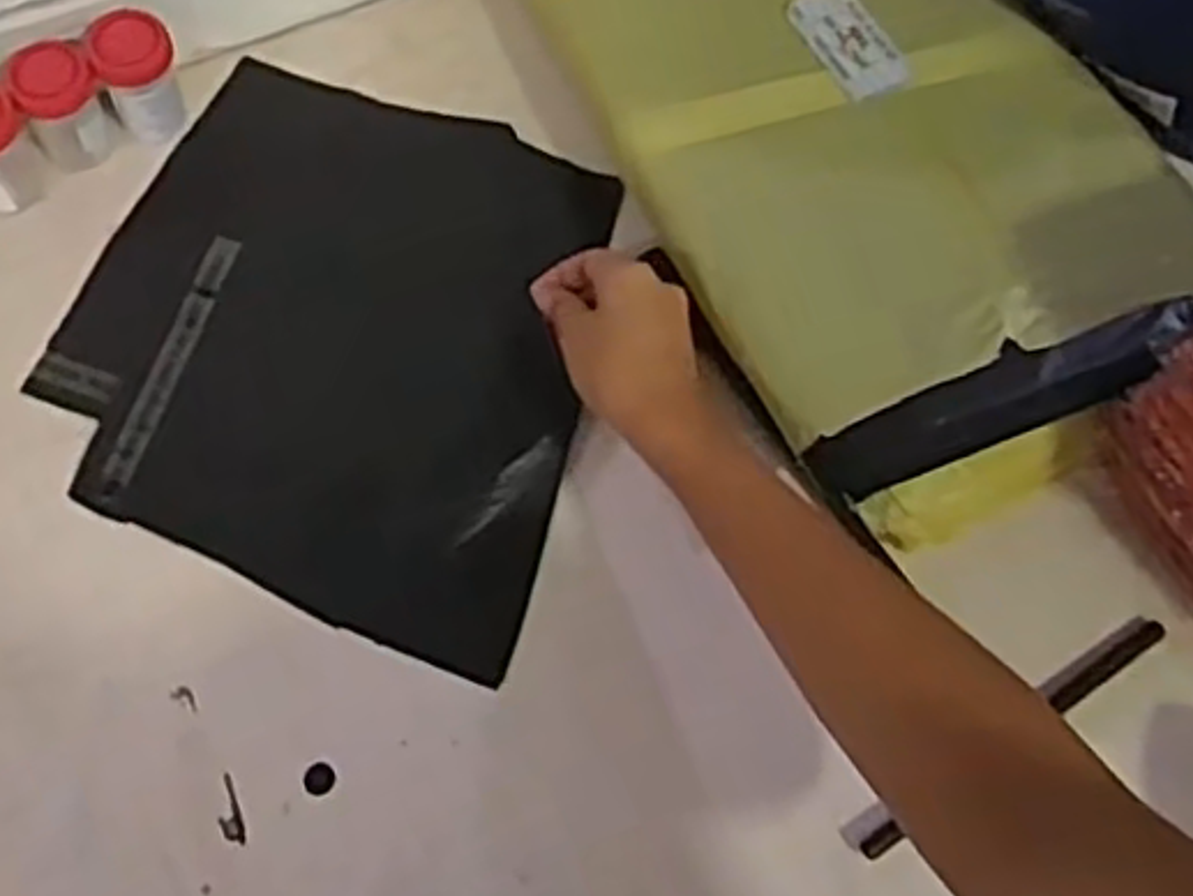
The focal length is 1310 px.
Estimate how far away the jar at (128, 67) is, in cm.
72.2
